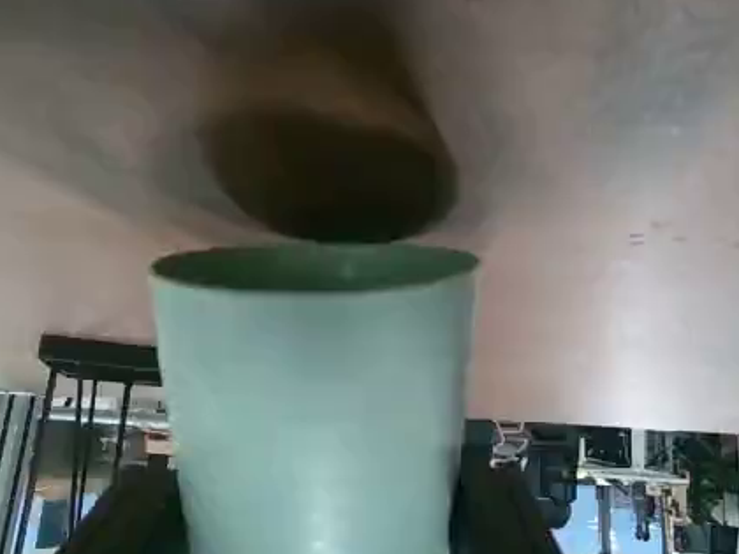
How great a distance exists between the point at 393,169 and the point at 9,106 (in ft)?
0.239

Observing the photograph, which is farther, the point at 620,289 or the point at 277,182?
the point at 620,289

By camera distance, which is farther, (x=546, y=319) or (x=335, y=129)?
(x=546, y=319)

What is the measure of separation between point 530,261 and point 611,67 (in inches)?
3.80

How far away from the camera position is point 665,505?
516.0 centimetres

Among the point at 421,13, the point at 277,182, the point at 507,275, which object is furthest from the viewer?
the point at 507,275

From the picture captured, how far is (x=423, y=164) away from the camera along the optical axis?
134 millimetres

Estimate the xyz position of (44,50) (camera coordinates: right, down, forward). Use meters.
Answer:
(-0.050, -0.035, 0.104)

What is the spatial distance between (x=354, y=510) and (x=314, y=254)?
6.1 cm

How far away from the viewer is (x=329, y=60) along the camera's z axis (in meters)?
0.101

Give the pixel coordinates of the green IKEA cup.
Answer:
(315, 437)

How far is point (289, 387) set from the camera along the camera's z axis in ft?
0.338

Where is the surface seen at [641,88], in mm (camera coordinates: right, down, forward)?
(41, -29, 103)

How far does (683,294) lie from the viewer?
213 mm

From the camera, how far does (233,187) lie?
0.153 meters

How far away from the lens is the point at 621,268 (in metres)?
0.191

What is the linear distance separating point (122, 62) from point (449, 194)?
0.072m

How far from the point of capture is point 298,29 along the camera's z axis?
0.094 m
